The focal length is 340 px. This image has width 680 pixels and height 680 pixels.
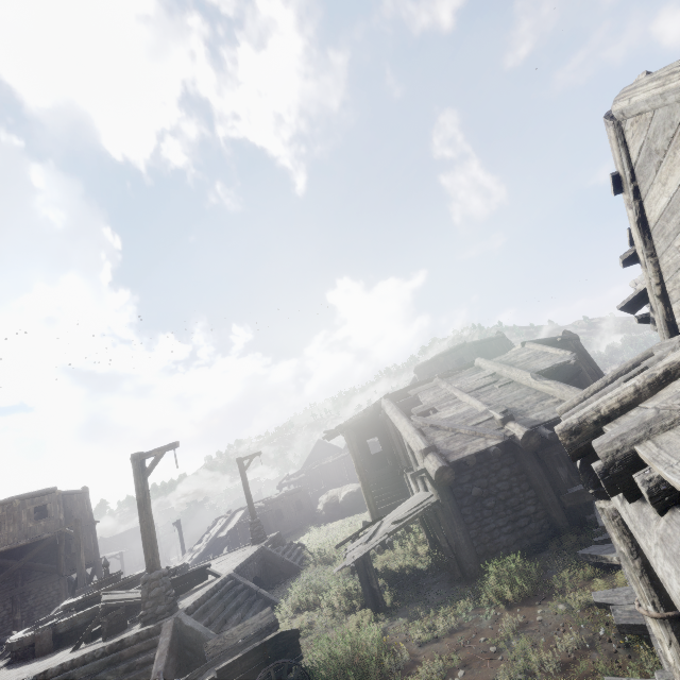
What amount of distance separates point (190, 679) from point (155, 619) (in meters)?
3.47

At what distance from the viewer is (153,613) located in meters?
9.49

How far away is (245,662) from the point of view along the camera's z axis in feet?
20.1

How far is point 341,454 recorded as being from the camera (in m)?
40.4

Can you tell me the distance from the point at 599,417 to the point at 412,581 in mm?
8475

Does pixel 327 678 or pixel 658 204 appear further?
pixel 327 678

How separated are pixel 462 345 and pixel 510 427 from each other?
16.6 metres

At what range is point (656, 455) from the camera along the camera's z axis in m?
1.97

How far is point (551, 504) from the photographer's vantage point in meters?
9.08

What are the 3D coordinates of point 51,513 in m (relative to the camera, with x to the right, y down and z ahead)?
(-20.51, 12.35, 24.17)

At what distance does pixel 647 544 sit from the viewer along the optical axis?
2.04 meters

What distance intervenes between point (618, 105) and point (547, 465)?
346 inches

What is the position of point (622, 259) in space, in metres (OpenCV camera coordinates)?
(5.14, -1.46, 6.20)

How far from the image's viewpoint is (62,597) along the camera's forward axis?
78.4 ft

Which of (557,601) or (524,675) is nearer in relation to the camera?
(524,675)

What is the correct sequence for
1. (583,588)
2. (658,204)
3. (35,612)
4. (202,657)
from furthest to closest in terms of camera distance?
(35,612) → (202,657) → (583,588) → (658,204)

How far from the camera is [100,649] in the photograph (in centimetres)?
874

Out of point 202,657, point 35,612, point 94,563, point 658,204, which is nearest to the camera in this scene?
point 658,204

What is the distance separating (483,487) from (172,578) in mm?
11270

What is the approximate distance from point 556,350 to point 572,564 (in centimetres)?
882

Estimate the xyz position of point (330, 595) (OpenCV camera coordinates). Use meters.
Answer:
(-0.27, 7.73, 10.28)

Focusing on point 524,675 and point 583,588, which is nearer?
point 524,675

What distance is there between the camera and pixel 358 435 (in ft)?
63.6
